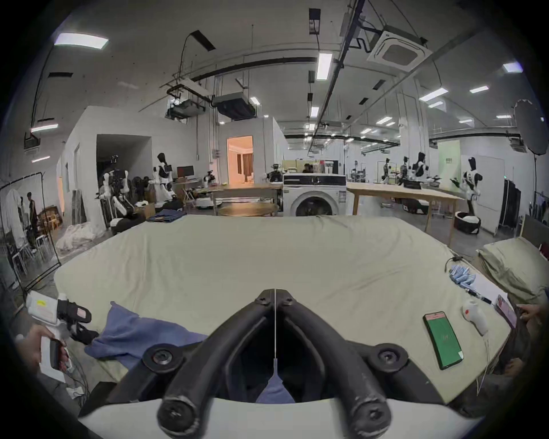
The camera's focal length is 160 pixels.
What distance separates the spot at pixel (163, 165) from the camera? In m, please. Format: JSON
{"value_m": 3.141}
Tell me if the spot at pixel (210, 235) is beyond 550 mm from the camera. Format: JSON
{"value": true}
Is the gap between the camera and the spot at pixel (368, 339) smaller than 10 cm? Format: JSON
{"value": false}
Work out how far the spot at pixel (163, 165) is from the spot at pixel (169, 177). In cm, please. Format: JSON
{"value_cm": 36.0}
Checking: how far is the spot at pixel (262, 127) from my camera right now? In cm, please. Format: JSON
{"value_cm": 578.4}
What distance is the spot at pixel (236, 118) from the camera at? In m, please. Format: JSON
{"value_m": 5.553}
